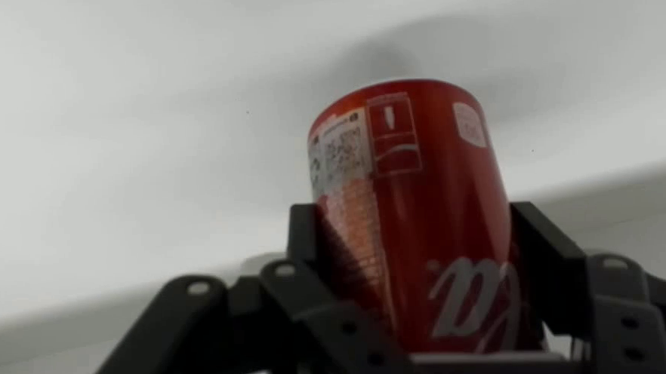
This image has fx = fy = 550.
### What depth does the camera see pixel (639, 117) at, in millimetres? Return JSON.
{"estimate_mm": 300}

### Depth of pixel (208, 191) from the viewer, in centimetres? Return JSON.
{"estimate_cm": 28.5}

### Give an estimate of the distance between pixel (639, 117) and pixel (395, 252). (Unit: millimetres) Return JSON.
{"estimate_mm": 225}

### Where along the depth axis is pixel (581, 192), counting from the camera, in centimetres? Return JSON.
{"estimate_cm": 36.9}

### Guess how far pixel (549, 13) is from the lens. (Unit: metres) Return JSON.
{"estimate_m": 0.221}

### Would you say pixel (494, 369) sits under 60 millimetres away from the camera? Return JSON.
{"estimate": false}

